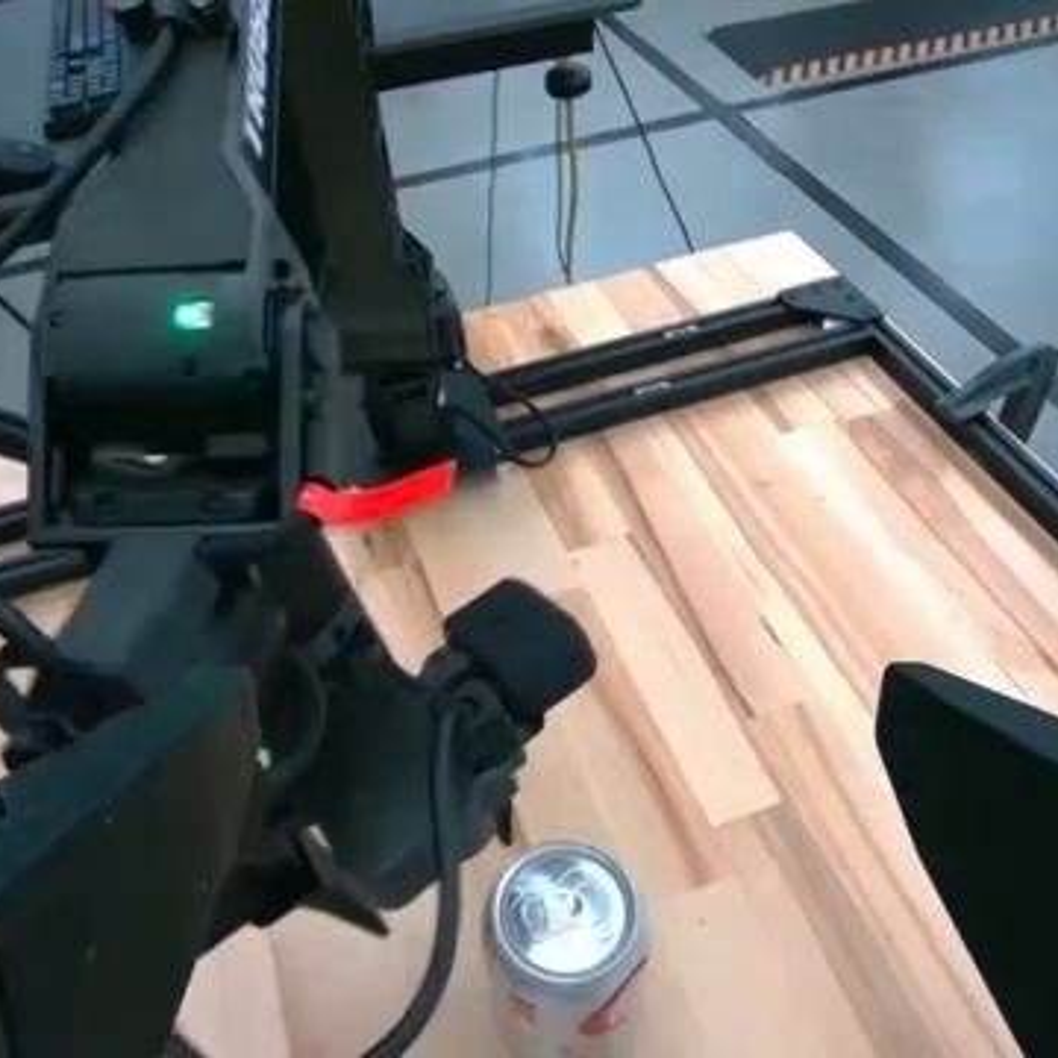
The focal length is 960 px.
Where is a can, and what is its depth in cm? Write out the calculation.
Location: (565, 915)
Edges: (486, 949), (648, 949)
Span in the image = 648 - 486 = 162 px
True span ≈ 5.9 cm
Depth = focal length · true span / span in the image = 960 · 5.9 / 162 = 35.0 cm
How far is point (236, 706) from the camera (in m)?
0.10
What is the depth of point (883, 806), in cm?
49.7
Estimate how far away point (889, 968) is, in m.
0.44
